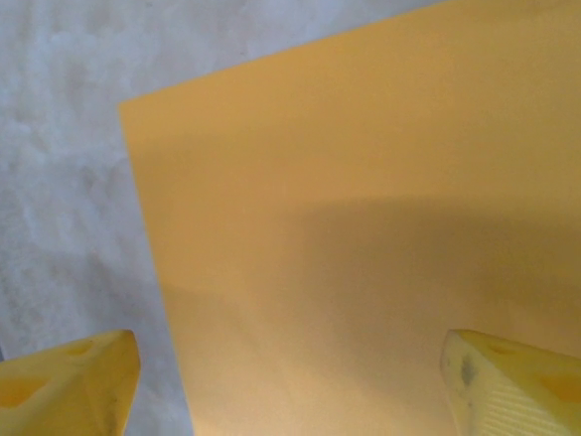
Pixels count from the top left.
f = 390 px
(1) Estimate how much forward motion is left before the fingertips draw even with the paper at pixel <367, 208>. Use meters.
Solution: approximately 0.029 m
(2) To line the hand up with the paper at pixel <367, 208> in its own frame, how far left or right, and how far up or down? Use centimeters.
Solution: 2.2 cm right, 2.3 cm up
